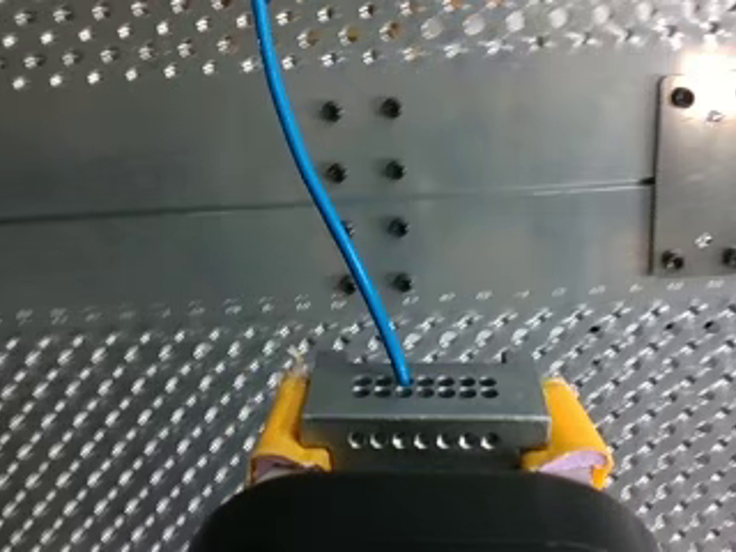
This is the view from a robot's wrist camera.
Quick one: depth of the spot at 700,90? ~32.1 centimetres
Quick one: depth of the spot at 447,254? ~36.5 centimetres
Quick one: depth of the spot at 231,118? ~36.0 centimetres
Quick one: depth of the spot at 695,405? ~37.2 centimetres
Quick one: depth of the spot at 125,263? ~39.1 centimetres
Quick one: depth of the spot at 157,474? ~43.1 centimetres
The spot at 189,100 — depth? ~36.0 centimetres
